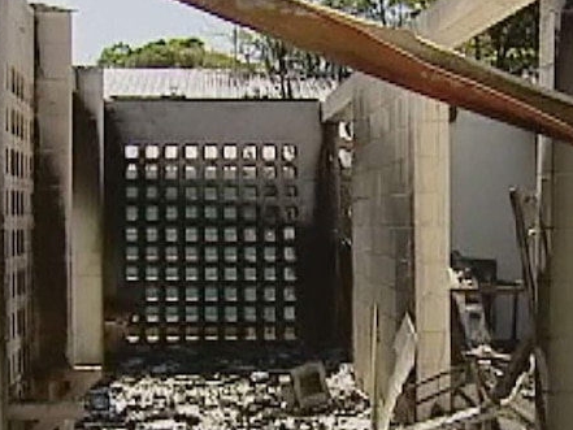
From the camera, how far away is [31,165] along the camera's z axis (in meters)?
6.12

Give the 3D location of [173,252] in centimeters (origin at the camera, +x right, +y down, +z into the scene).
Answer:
(-109, 36, 1197)

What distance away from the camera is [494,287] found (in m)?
8.91

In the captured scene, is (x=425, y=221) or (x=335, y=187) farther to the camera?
(x=335, y=187)

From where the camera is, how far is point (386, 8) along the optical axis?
898 inches

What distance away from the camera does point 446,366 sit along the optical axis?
7.17 meters

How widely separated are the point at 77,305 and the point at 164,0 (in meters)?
6.30

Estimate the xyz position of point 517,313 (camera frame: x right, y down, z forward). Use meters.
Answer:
(2.04, 0.87, 10.77)

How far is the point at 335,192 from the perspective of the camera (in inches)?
464

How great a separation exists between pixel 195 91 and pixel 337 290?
33.9ft

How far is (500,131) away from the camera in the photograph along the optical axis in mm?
12659

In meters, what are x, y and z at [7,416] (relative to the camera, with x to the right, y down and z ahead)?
(-1.01, 0.73, 4.49)

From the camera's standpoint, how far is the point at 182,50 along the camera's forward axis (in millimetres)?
30853

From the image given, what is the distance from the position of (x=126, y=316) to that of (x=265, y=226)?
161cm

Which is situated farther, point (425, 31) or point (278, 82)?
point (278, 82)

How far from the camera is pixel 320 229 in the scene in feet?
39.8

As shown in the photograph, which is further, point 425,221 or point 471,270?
point 471,270

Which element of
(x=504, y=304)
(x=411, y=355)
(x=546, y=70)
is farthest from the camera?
(x=504, y=304)

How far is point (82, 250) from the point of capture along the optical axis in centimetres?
1002

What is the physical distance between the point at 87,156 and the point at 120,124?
1.36 m

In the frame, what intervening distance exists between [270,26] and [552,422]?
2.00m

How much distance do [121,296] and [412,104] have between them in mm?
5494

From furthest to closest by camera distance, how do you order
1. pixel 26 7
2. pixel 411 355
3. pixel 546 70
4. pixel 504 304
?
pixel 504 304
pixel 411 355
pixel 26 7
pixel 546 70
